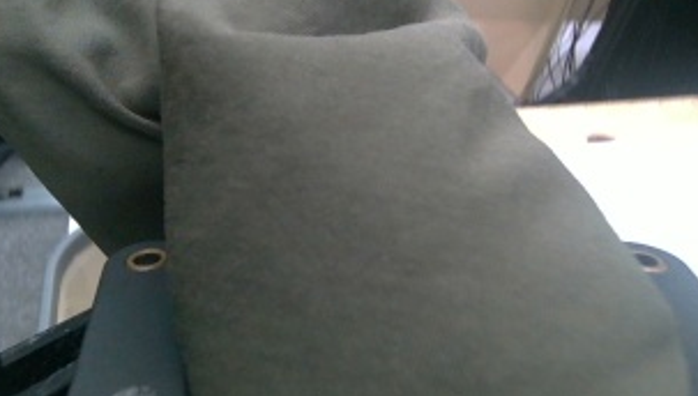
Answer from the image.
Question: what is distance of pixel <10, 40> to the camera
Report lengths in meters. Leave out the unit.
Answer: 0.100

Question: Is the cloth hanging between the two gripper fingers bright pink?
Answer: No, it's a dark greyish green.

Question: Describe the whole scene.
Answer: A large piece of plain, dark grey-green cloth fills most of the view, draped between two dark gripper fingers that each have a brass-coloured ring. Behind it on the right are a brightly lit pale surface and something black, with some thin dark strands near the top. On the left, a bit of grey floor and a pale curved edge can be seen.

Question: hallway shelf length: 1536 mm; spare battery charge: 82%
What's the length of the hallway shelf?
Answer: 1536 mm

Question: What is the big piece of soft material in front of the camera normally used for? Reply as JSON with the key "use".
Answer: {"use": "making things such as clothing, covers or cloths"}

